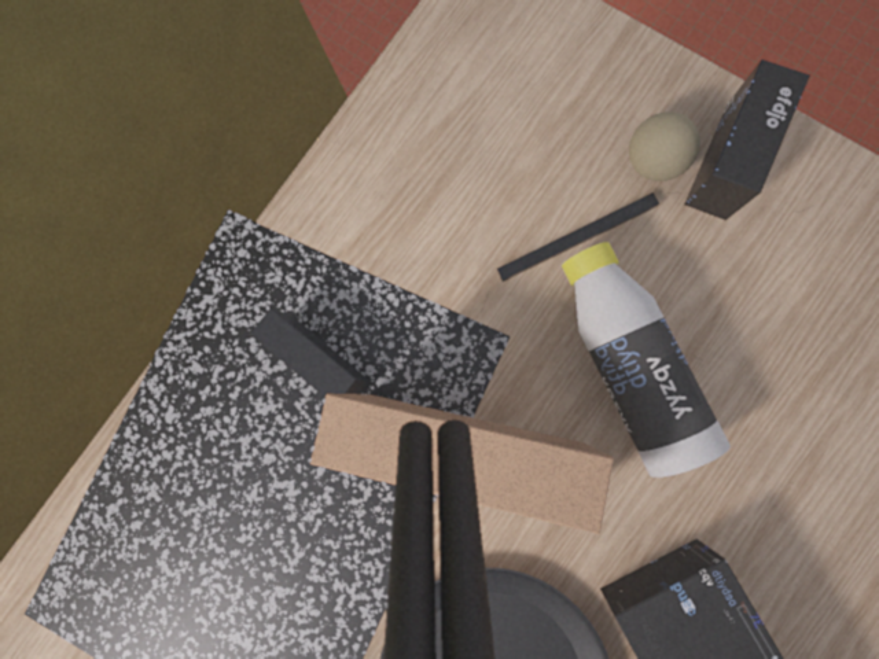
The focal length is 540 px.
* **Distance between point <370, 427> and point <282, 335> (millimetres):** 98 millimetres
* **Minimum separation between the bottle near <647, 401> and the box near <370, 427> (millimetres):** 23 millimetres
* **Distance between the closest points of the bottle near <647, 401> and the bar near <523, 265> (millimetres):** 11 millimetres
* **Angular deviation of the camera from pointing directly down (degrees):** 10 degrees
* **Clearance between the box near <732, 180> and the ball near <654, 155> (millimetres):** 7 millimetres
